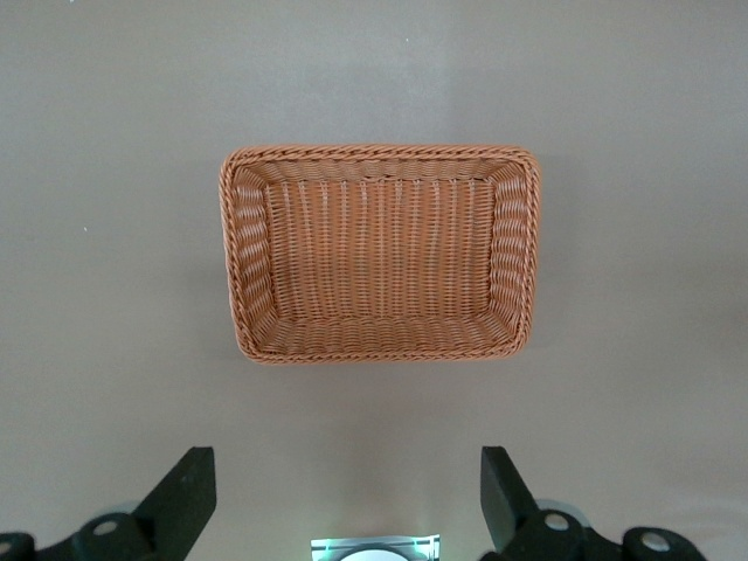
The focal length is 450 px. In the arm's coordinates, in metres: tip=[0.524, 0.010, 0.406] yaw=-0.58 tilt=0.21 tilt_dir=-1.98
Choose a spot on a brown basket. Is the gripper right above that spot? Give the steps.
Brown basket: pixel (369, 251)
Spot straight below the gripper: (356, 241)
Error right in the picture ≈ 0.016 m
Error up in the picture ≈ -0.013 m
Picture right, in the arm's axes = (cos(yaw), sin(yaw)) = (cos(-0.58), sin(-0.58)) = (0.836, -0.548)
Picture up, in the arm's axes = (-sin(yaw), cos(yaw)) = (0.548, 0.836)
Move = error right · picture right + error up · picture up = 0.016 · (0.836, -0.548) + (-0.013) · (0.548, 0.836) = (0.006, -0.020) m
Target = tip + move = (0.524, 0.010) + (0.006, -0.020) = (0.530, -0.010) m
Distance to move = √(0.006² + (-0.020)²) = 0.021 m
Lined up (within 0.02 m)? 0.021 ≥ 0.02, so no
